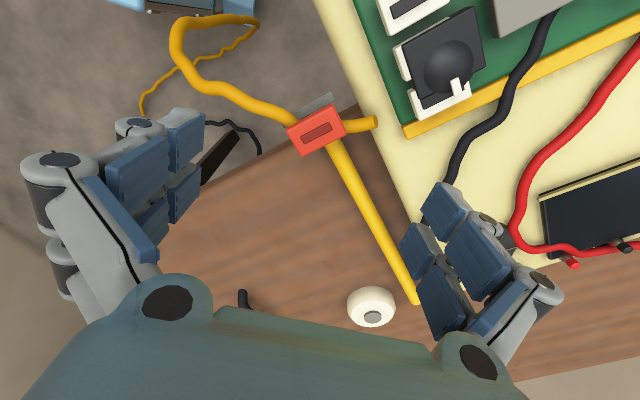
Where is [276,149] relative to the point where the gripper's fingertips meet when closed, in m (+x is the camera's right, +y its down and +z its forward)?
(-0.059, -0.065, 0.238)

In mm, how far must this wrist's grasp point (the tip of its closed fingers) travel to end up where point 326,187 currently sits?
245

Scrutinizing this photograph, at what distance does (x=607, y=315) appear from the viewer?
0.54m

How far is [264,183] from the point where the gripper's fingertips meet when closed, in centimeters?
25.5

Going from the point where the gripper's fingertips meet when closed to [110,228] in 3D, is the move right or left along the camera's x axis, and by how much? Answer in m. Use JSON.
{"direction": "left", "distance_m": 0.042}

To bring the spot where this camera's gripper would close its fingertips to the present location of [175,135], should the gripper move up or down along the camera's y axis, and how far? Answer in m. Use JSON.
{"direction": "up", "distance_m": 0.018}

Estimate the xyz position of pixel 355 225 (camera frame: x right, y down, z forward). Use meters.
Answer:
(0.056, 0.040, 0.429)

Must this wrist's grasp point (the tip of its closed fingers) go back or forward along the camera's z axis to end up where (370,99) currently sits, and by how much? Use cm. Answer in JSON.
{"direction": "forward", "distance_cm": 13.3}

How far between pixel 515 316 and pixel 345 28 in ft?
0.85

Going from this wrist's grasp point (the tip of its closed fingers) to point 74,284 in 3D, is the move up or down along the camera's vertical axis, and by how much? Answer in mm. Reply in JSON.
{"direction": "down", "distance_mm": 31}

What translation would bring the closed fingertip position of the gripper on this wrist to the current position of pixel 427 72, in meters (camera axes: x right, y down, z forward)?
(0.096, -0.104, 0.087)

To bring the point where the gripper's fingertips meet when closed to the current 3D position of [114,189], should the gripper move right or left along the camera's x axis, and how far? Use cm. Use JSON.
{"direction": "left", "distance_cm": 5.7}

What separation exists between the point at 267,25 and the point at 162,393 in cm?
112.2

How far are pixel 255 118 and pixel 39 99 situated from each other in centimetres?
85.7

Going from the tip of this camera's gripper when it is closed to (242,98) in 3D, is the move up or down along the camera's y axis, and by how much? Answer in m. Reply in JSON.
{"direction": "up", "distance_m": 0.093}

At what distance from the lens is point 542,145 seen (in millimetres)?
305

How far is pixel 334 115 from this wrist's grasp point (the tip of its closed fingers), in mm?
144

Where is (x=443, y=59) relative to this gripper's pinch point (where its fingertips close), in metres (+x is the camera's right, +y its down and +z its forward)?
(0.106, -0.111, 0.079)

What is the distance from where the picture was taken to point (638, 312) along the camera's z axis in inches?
21.01

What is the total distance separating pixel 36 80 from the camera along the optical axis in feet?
3.45
